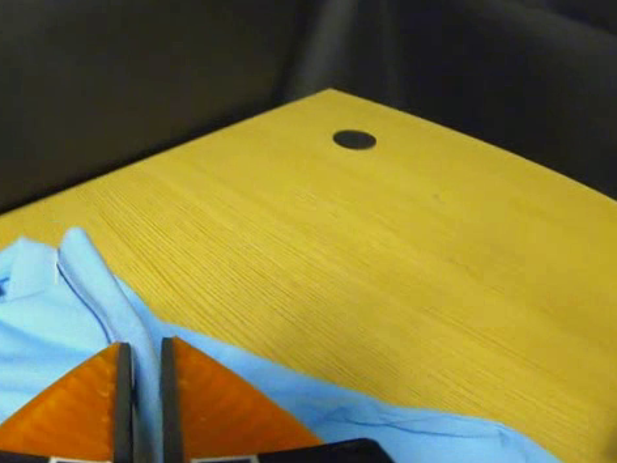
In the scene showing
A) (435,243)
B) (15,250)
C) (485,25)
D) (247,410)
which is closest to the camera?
(247,410)

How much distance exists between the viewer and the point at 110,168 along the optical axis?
1.310 feet

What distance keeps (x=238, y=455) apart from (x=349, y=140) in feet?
1.425

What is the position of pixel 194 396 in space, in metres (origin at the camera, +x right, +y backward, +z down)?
(-0.029, -0.113, 0.057)

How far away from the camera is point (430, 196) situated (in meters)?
0.398

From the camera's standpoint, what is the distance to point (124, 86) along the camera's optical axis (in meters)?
0.354

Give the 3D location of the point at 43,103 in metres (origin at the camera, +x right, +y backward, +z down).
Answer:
(-0.228, -0.298, -0.128)

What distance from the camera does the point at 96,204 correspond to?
1.156ft

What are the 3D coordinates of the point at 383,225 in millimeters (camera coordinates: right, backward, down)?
(65, -356, -4)

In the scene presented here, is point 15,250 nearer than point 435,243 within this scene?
Yes

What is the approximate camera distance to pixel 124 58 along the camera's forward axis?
33.5cm

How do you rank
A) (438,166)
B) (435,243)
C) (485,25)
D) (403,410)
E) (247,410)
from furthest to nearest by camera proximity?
(485,25)
(438,166)
(435,243)
(403,410)
(247,410)

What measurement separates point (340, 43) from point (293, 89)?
14.4 centimetres

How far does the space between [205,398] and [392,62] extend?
769mm

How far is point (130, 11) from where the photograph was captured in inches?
12.20

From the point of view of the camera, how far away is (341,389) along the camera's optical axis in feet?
0.769

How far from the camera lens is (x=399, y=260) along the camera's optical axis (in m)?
0.325

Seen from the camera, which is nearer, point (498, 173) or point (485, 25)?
point (498, 173)

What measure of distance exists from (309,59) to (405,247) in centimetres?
37.7

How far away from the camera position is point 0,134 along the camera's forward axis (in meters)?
0.280

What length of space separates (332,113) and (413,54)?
307mm

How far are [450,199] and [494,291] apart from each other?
12.6cm

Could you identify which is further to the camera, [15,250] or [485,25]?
[485,25]
